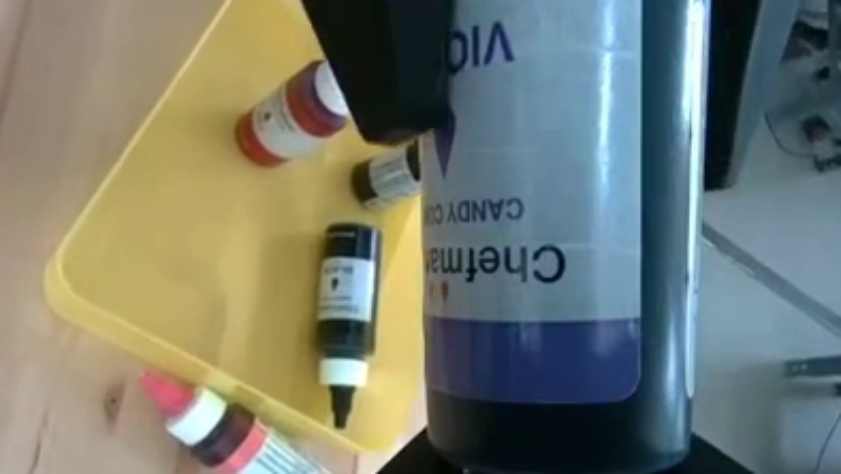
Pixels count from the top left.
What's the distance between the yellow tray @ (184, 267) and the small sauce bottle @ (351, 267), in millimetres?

Approximately 90 millimetres.

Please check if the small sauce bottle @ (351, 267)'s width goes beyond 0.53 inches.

Yes.

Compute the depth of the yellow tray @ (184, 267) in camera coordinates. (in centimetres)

Approximately 37.1 centimetres.

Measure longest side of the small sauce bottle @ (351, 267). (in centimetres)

Approximately 12.1 centimetres.

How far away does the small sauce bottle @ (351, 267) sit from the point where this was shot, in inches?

Approximately 16.1 inches.

